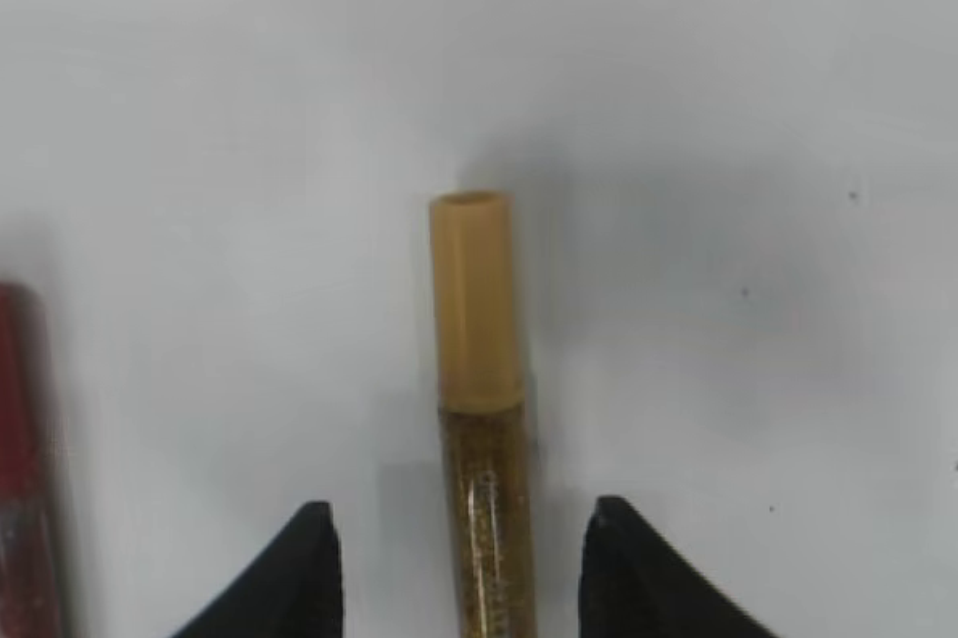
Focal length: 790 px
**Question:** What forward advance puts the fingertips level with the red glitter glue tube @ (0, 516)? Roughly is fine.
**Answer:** approximately 2 centimetres

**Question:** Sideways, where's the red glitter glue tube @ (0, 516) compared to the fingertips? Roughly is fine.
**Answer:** 8 centimetres to the left

